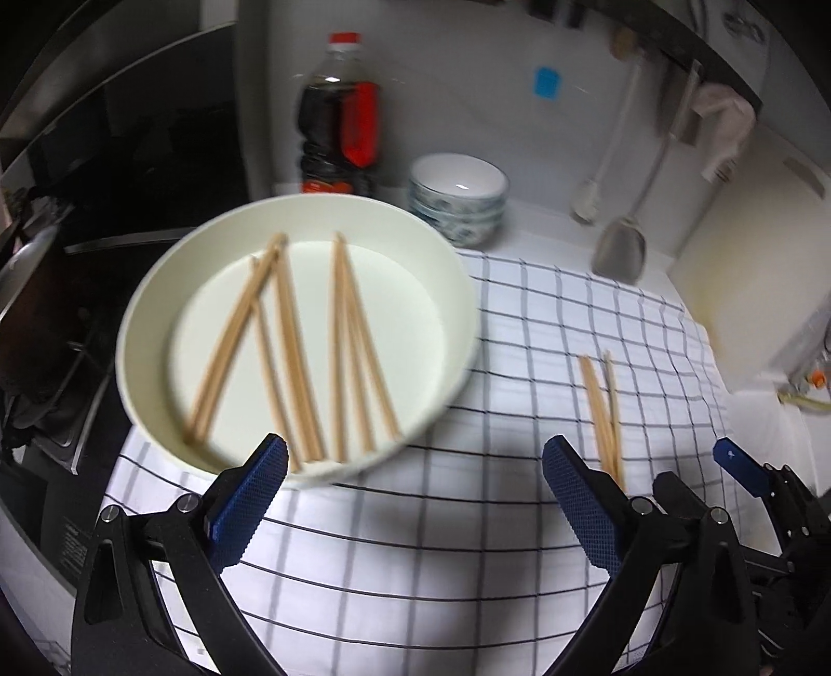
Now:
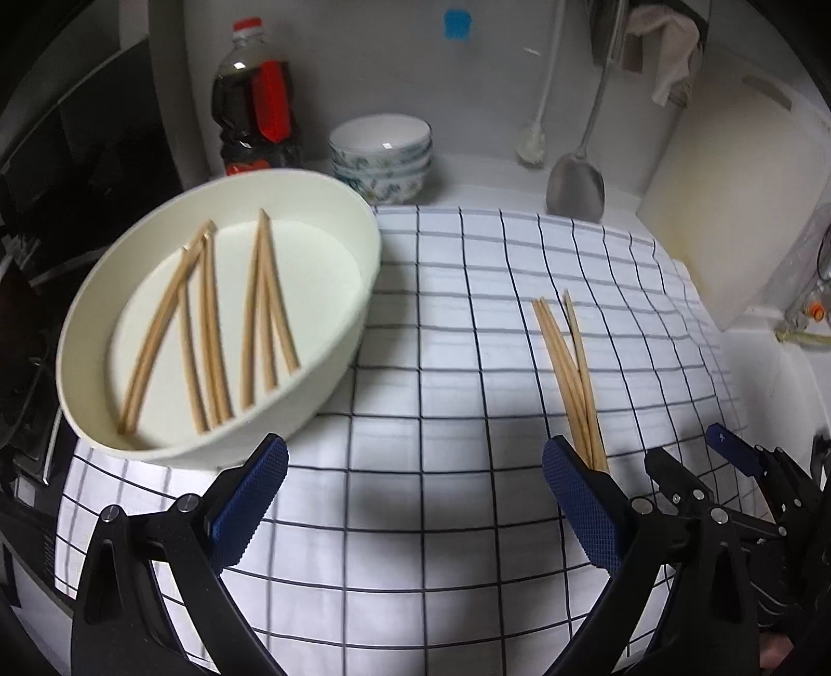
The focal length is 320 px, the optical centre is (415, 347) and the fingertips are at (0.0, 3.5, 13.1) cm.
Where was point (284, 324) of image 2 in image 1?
[373, 358]
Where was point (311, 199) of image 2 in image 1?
[394, 233]
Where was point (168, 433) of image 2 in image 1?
[243, 452]
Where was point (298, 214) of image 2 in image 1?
[377, 244]
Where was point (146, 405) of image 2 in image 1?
[220, 417]
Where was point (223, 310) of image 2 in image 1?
[305, 332]
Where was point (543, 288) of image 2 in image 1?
[588, 346]
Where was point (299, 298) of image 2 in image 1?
[386, 333]
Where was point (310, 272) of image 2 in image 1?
[393, 308]
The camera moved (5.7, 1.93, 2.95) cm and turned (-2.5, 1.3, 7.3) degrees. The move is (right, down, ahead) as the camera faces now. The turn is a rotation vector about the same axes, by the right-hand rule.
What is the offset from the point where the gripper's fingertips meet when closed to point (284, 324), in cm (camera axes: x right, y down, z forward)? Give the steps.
In image 1: (373, 358)
Lens distortion: too large to triangulate
Depth by eye: about 22.3 cm
Right of the camera: about -9.7 cm
Down from the camera: about -1.7 cm
From the fingertips = (right, down, depth) - fingertips = (-9.7, -1.7, 22.3) - (0.0, 3.5, 13.1) = (-9.7, -5.2, 9.2) cm
Between the fingers? no
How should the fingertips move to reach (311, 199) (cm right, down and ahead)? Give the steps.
In image 1: (394, 233)
Lens distortion: too large to triangulate
Depth by eye: about 27.3 cm
Right of the camera: about -10.1 cm
Down from the camera: about -14.2 cm
From the fingertips = (right, down, depth) - fingertips = (-10.1, -14.2, 27.3) - (0.0, 3.5, 13.1) = (-10.1, -17.7, 14.2) cm
Between the fingers? no
